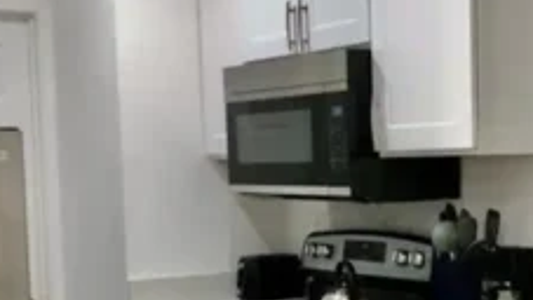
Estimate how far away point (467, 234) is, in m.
3.229
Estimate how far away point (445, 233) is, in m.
3.207
